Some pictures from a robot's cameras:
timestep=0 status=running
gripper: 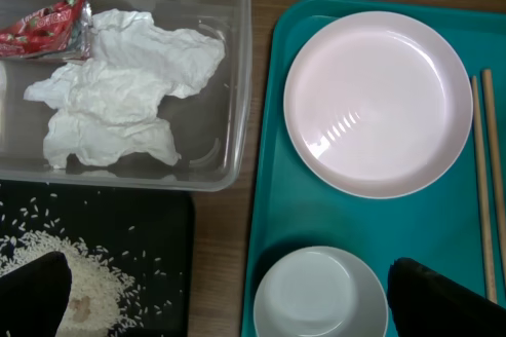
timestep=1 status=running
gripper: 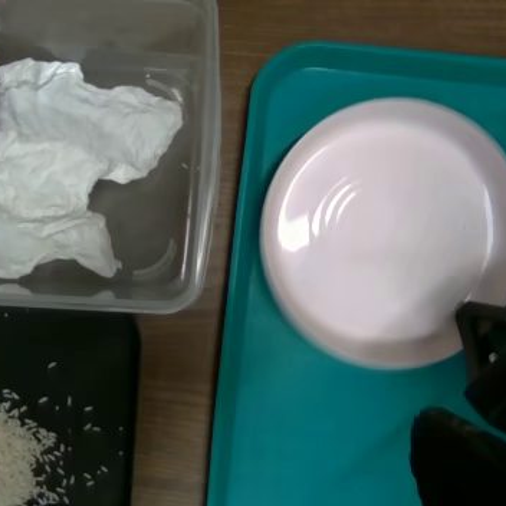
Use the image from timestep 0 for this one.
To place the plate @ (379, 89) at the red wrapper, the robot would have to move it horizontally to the left in the image.
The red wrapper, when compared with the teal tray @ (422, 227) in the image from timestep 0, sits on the left.
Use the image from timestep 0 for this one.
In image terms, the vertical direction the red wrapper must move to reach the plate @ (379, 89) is down.
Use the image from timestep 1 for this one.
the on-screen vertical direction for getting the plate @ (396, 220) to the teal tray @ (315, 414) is down
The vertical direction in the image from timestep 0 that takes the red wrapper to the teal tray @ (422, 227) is down.
